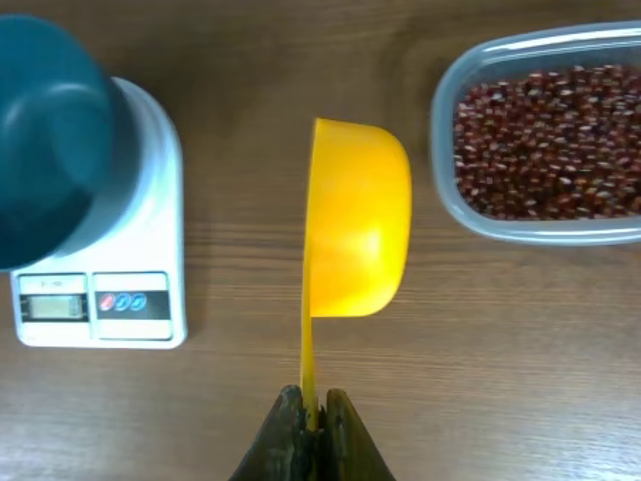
**Question:** Which is the more faraway one, the spot at pixel (321,64) or the spot at pixel (610,378)?
**Answer:** the spot at pixel (321,64)

**Question:** Along the viewing direction, how far away is the spot at pixel (600,224)? Roughly is fine.
**Answer:** 25 cm

**Question:** I'd like the distance from the camera to the spot at pixel (68,71). Roughly is fine.
**Answer:** 34 cm

**Question:** The spot at pixel (573,351) — depth? Roughly is fine.
**Answer:** 32 cm

**Question:** Please verify whether the lens is less than 26 cm from the spot at pixel (13,385). Return a boolean.
**Answer:** false

